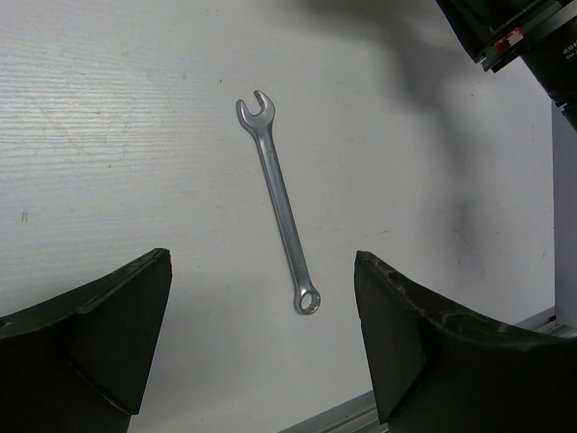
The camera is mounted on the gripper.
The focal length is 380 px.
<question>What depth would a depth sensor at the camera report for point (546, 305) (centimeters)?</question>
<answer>56.6</answer>
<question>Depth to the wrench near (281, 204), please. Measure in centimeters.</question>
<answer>31.3</answer>
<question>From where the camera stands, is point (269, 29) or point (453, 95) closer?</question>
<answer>point (269, 29)</answer>
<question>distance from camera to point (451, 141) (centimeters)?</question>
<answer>43.2</answer>
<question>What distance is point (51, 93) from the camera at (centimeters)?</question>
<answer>22.6</answer>
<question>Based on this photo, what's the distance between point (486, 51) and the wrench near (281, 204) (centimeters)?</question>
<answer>20.7</answer>
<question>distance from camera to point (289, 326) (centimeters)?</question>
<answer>32.4</answer>
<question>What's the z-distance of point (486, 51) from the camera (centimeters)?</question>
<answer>31.1</answer>
